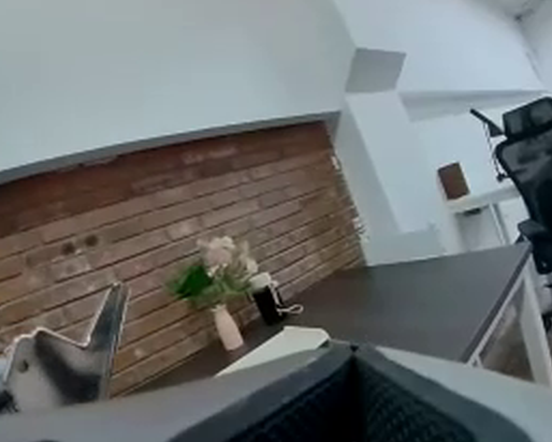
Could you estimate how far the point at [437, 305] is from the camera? I'd estimate 65 cm.
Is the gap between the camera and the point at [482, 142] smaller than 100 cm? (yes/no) No
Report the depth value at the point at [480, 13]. Roughly 288 cm.
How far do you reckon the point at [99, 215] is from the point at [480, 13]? About 424 cm.
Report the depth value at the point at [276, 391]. The depth is 9 cm.
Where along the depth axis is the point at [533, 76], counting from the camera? Looks like 353 cm.
